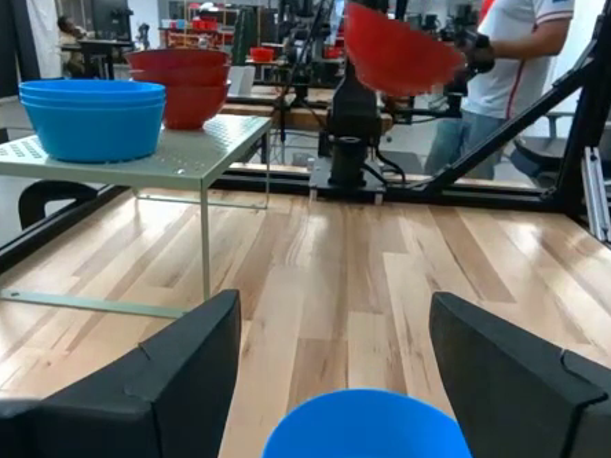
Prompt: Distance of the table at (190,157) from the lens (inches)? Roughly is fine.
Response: around 16 inches

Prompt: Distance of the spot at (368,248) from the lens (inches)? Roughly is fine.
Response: around 23 inches

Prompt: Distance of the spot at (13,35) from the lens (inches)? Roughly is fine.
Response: around 147 inches

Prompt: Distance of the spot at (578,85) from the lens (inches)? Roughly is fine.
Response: around 26 inches

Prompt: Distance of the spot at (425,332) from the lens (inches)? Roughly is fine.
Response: around 16 inches

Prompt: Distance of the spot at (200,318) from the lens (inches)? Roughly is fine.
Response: around 3 inches

